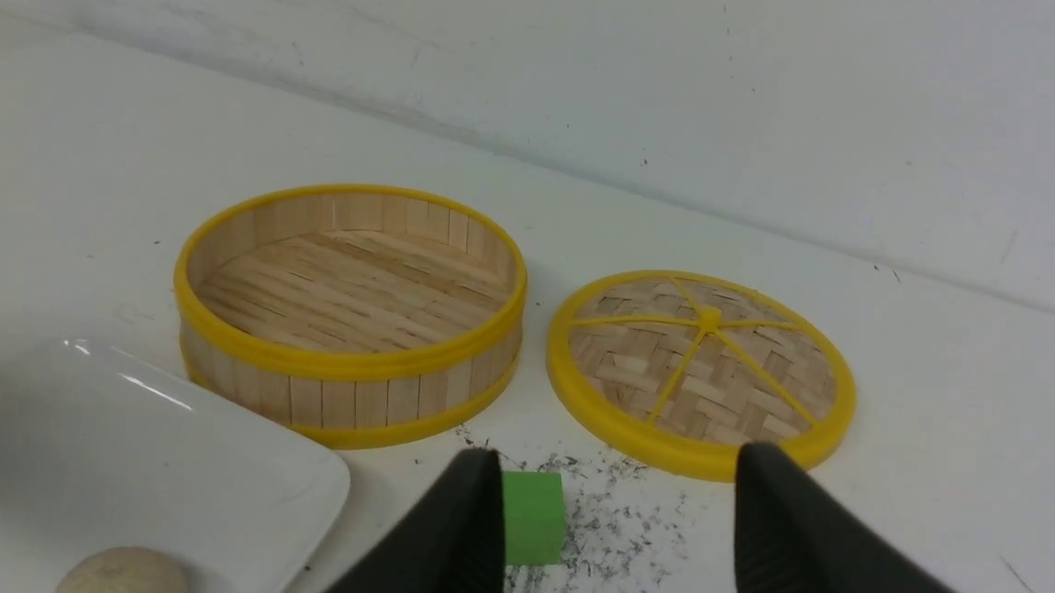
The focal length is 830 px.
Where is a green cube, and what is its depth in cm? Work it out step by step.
Position in the image: (532, 515)
Endpoints: (532, 472), (535, 566)
Size in the image = √((535 - 532)² + (566 - 472)²) = 94 px
Actual size ≈ 4.8 cm
Distance = focal length · actual size / size in the image = 830 · 4.8 / 94 = 42.4 cm
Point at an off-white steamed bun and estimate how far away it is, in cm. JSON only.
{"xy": [121, 574], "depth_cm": 35.7}
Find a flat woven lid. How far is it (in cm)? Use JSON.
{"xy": [703, 369], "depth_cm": 55.8}
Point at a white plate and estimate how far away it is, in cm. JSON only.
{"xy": [161, 459], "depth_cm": 46.4}
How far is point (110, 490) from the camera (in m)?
0.44
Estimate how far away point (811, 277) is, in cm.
74.9
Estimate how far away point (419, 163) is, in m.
0.84
